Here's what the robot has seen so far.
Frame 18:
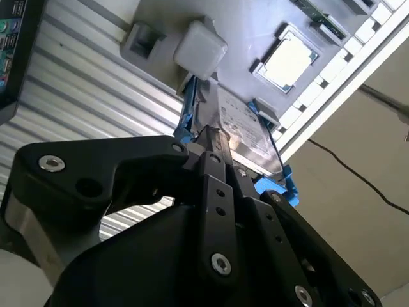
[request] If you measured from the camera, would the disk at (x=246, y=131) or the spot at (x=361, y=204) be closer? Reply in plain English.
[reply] The closer one is the disk at (x=246, y=131).
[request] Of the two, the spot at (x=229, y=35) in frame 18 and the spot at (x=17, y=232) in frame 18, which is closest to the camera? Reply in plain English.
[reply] Pretty sure it's the spot at (x=17, y=232) in frame 18.
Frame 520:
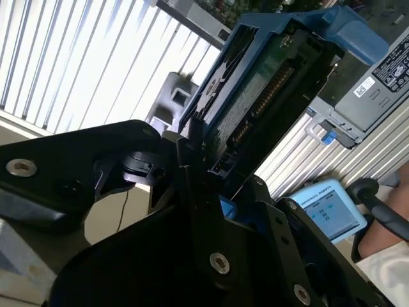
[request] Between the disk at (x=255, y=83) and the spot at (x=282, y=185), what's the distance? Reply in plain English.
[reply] Just about 20.5 inches.
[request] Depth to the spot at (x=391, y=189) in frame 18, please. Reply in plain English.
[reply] About 60.5 inches from the camera.
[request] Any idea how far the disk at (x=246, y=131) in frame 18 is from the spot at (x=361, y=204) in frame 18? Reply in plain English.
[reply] It comes to 66.6 inches.
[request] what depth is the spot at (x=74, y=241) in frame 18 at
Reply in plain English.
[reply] 2.7 inches.
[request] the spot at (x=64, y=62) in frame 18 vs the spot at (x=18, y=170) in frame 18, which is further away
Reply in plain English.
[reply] The spot at (x=64, y=62) in frame 18 is more distant.
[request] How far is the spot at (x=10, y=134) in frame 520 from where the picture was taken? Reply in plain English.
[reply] That's 20.7 inches.
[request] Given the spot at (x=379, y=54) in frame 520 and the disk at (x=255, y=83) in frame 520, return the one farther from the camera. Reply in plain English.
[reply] The disk at (x=255, y=83) in frame 520 is the farther one.
